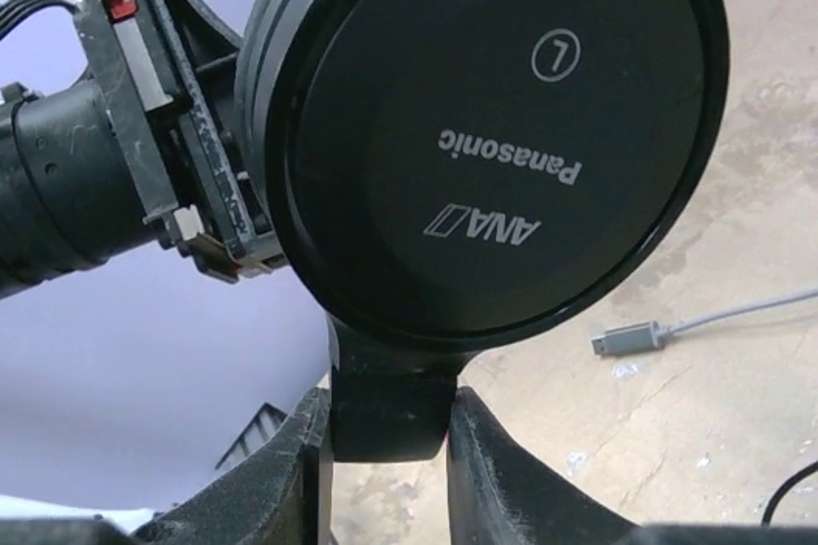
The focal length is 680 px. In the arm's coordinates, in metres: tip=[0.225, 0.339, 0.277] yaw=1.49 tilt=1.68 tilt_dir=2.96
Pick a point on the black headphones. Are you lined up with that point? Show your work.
Black headphones: pixel (481, 89)
Going straight down, the gripper lands: below the picture
Offset right in the picture ≈ 0.061 m
Offset up in the picture ≈ -0.009 m, ignoring height (the point only appears above the landing spot because of the viewpoint)
Picture right, in the arm's axes = (cos(yaw), sin(yaw)) = (cos(1.49), sin(1.49)) = (0.081, 0.997)
Picture up, in the arm's axes = (-sin(yaw), cos(yaw)) = (-0.997, 0.081)
Move = offset right × picture right + offset up × picture up = 0.061 × (0.081, 0.997) + (-0.009) × (-0.997, 0.081) = (0.014, 0.060) m
New position = tip + move = (0.225, 0.339) + (0.014, 0.060) = (0.239, 0.399) m
Length of the move = √(0.014² + 0.060²) = 0.062 m
Lined up (within 0.02 m)? 0.062 ≥ 0.02, so no
